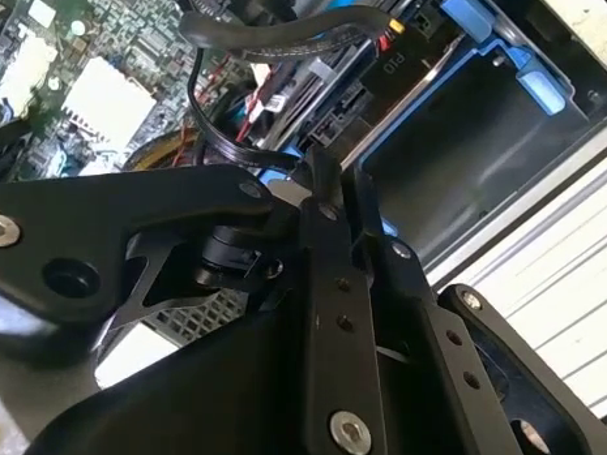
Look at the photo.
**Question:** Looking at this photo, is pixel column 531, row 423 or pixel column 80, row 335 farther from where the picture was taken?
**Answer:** Pixel column 531, row 423

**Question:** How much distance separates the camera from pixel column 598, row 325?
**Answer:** Roughly 37.7 cm

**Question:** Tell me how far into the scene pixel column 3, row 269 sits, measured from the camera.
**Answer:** Roughly 6.9 cm

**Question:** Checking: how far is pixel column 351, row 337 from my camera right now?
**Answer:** Roughly 8.5 cm

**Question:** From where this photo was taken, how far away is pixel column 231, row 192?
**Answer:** Roughly 11.1 cm

